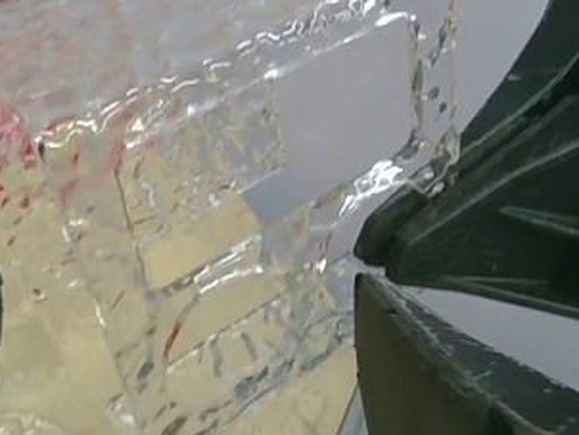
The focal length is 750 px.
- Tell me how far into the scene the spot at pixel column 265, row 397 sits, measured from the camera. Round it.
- Around 19 centimeters
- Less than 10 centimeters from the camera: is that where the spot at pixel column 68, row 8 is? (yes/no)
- No
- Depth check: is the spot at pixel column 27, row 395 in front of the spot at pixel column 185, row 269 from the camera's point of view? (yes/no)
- No
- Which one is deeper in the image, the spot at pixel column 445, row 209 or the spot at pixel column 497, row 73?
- The spot at pixel column 497, row 73
